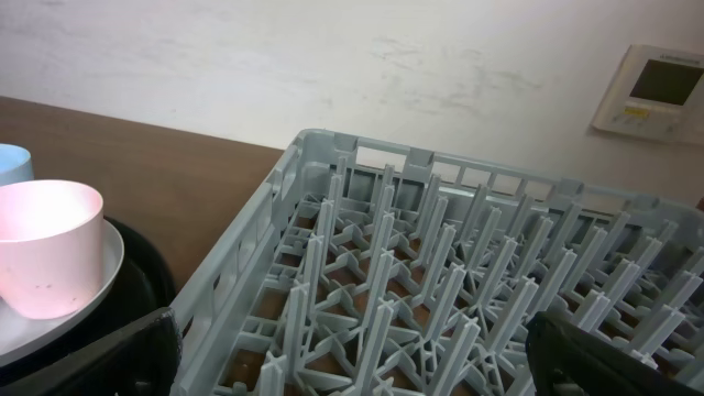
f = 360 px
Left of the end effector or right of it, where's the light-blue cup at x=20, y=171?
left
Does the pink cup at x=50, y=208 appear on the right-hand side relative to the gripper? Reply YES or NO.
NO
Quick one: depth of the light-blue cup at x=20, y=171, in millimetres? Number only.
280
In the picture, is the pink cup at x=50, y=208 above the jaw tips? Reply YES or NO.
YES
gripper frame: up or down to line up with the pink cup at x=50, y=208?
down
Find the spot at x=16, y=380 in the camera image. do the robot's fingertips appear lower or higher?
higher
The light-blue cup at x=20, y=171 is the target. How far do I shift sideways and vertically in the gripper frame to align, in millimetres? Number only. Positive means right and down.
-262, 27
